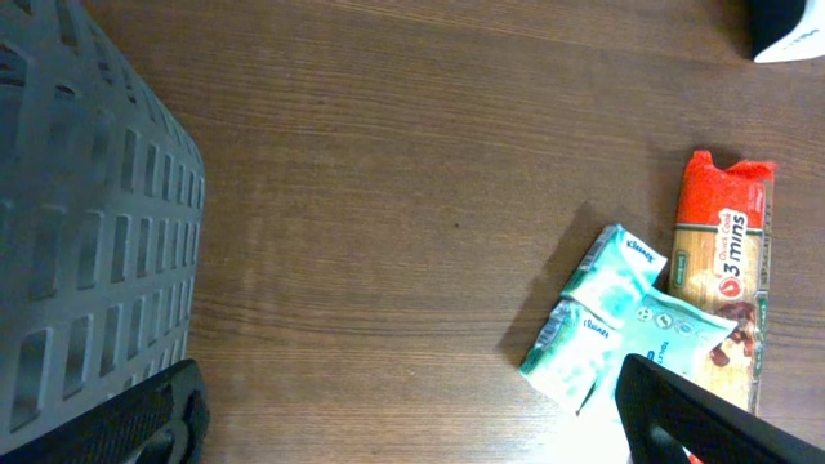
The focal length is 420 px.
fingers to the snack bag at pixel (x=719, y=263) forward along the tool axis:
24.4 cm
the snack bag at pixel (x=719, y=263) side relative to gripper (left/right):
right
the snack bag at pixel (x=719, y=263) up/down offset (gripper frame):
11.2 cm down
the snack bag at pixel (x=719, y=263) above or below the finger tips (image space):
above
